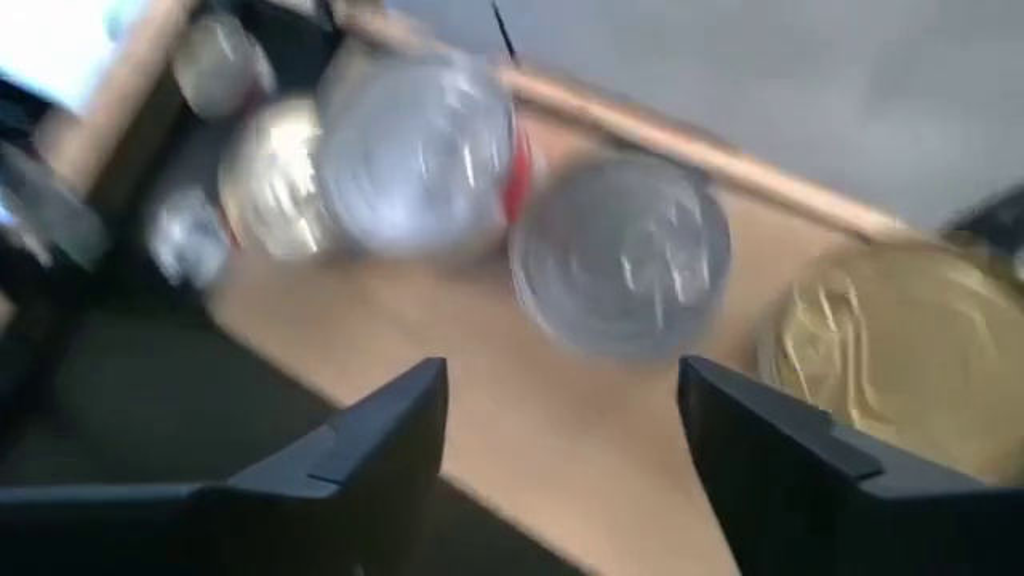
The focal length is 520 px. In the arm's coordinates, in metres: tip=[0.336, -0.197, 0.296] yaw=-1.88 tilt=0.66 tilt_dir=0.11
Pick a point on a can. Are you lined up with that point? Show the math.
Can: at (620, 250)
Spot straight below the gripper: (637, 396)
Gap right in the image ≈ 0.002 m
Gap up in the image ≈ 0.055 m
Image right, in the arm's axes = (cos(yaw), sin(yaw)) = (cos(-1.88), sin(-1.88)) = (-0.304, -0.953)
Image up, in the arm's axes = (-sin(yaw), cos(yaw)) = (0.953, -0.304)
Move = gap right × image right + gap up × image up = 0.002 × (-0.304, -0.953) + 0.055 × (0.953, -0.304) = (0.052, -0.019) m
New position = tip + move = (0.336, -0.197) + (0.052, -0.019) = (0.388, -0.216) m
Length of the move = √(0.052² + (-0.019)²) = 0.055 m
Lined up (within 0.02 m)? 0.055 ≥ 0.02, so no
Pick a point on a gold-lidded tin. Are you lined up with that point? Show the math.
Gold-lidded tin: at (890, 343)
Spot straight below the gripper: (637, 396)
Gap right in the image ≈ 0.092 m
Gap up in the image ≈ 0.016 m
Image right, in the arm's axes = (cos(yaw), sin(yaw)) = (cos(-1.88), sin(-1.88)) = (-0.304, -0.953)
Image up, in the arm's axes = (-sin(yaw), cos(yaw)) = (0.953, -0.304)
Move = gap right × image right + gap up × image up = 0.092 × (-0.304, -0.953) + 0.016 × (0.953, -0.304) = (-0.013, -0.093) m
New position = tip + move = (0.336, -0.197) + (-0.013, -0.093) = (0.323, -0.290) m
Length of the move = √((-0.013)² + (-0.093)²) = 0.094 m
Lined up (within 0.02 m)? 0.094 ≥ 0.02, so no
